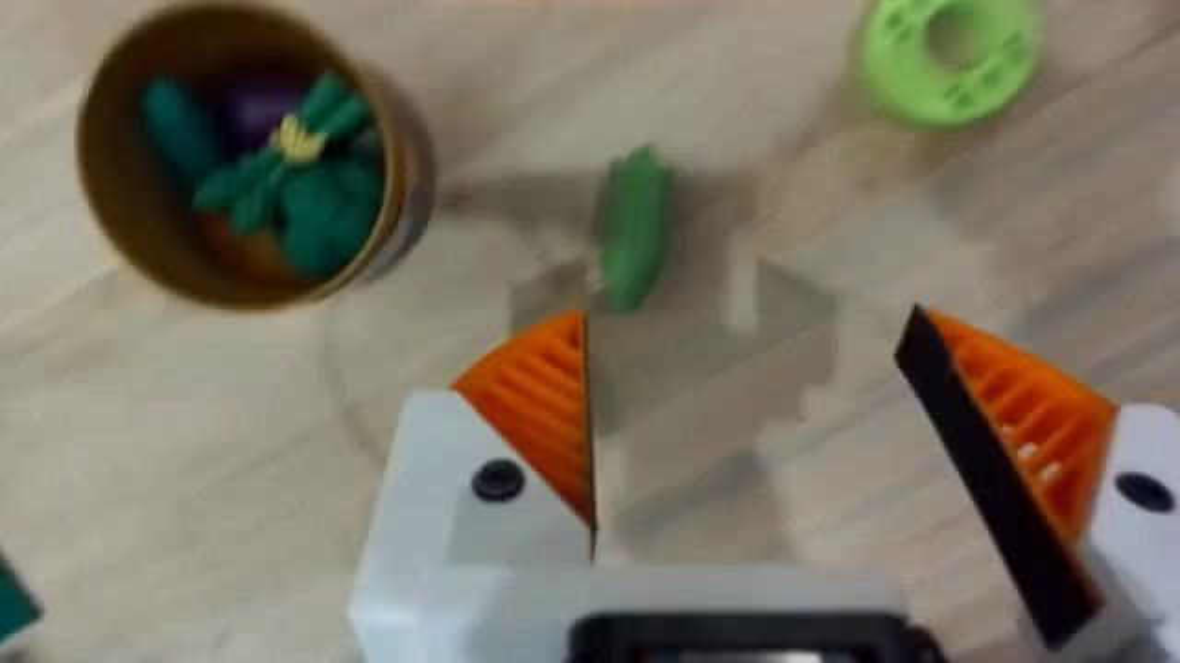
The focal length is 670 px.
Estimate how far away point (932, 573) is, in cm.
40.1
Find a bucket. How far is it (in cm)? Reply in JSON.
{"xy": [242, 157], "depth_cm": 35.9}
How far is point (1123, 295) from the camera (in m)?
0.390
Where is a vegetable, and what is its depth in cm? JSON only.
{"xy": [633, 225], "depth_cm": 36.0}
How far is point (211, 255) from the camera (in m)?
0.370
